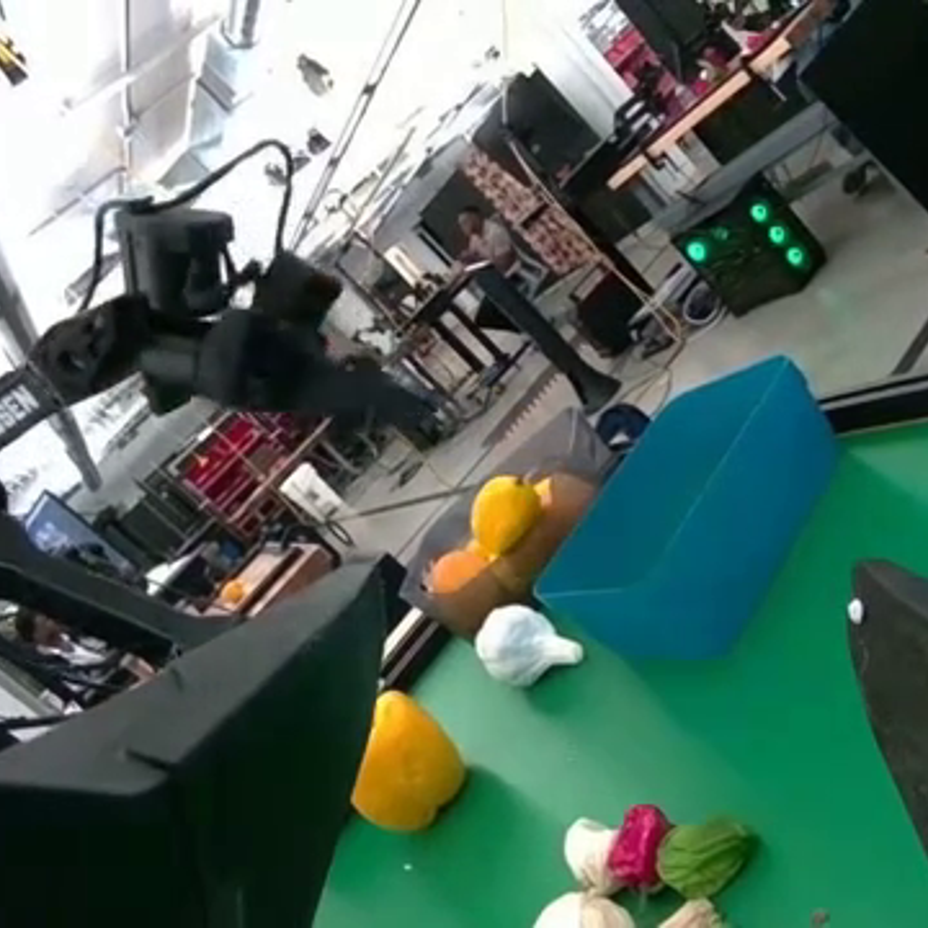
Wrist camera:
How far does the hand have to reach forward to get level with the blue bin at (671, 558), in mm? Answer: 286 millimetres from the fingertips.
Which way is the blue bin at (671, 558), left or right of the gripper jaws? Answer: Confirmed: right.
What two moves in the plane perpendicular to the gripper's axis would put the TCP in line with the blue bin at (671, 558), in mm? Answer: You'd move 56 millimetres right and 141 millimetres down.
